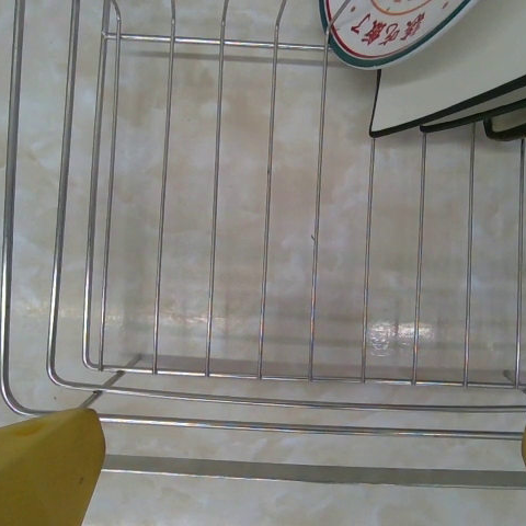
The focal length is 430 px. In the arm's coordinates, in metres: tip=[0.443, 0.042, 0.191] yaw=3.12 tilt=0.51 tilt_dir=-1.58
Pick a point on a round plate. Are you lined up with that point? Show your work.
Round plate: at (375, 33)
Spot straight below the gripper: (312, 341)
Error right in the image ≈ 0.032 m
Error up in the image ≈ 0.166 m
Image right, in the arm's axes = (cos(yaw), sin(yaw)) = (cos(3.12), sin(3.12)) = (-1.000, 0.022)
Image up, in the arm's axes = (-sin(yaw), cos(yaw)) = (-0.022, -1.000)
Move = error right * image right + error up * image up = 0.032 * (-1.000, 0.022) + 0.166 * (-0.022, -1.000) = (-0.036, -0.165) m
New position = tip + move = (0.443, 0.042) + (-0.036, -0.165) = (0.407, -0.123) m
Distance to move = sqrt((-0.036)^2 + (-0.165)^2) = 0.169 m
Lined up (within 0.02 m)? 0.169 >= 0.02, so no
